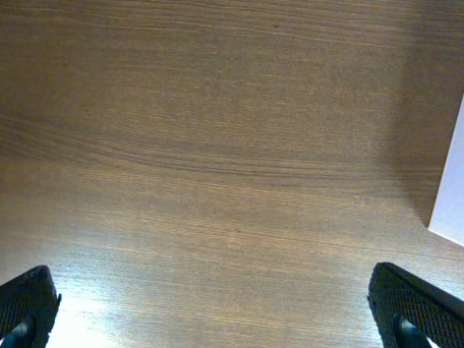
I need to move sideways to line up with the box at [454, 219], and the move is 24.3 cm right.
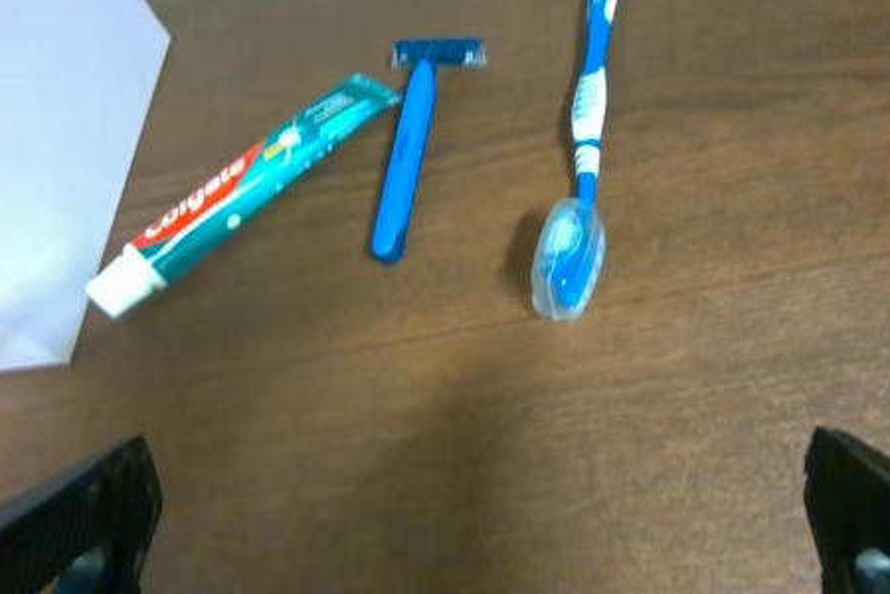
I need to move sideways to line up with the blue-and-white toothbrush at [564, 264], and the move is 3.1 cm right.
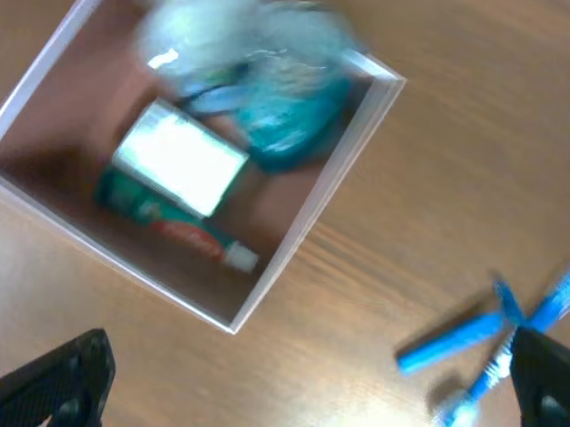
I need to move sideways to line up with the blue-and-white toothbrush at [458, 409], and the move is 13.0 cm right.
